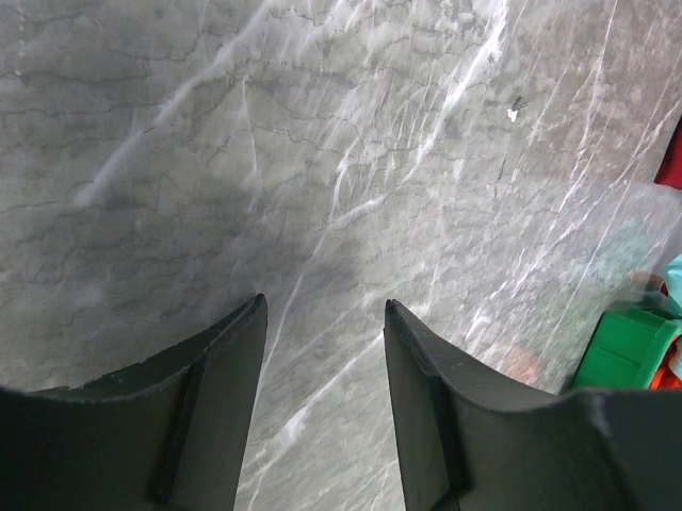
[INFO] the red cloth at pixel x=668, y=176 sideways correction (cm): 32.3 right
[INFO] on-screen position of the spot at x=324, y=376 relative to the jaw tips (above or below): below
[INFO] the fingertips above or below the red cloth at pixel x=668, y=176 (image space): below
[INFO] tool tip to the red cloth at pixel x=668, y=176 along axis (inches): 9.4
